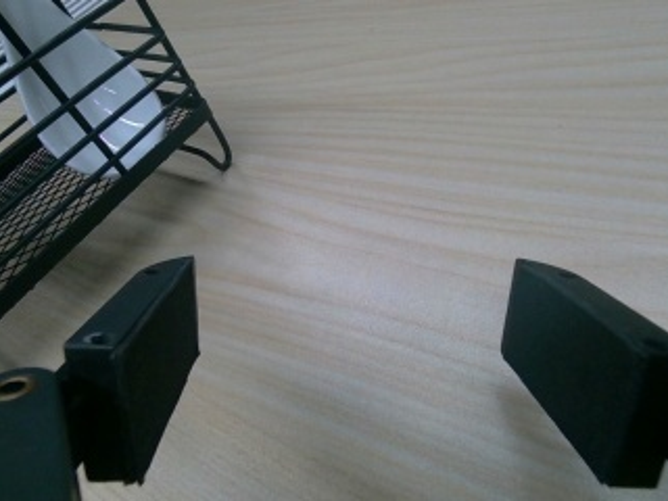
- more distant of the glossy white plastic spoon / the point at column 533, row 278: the glossy white plastic spoon
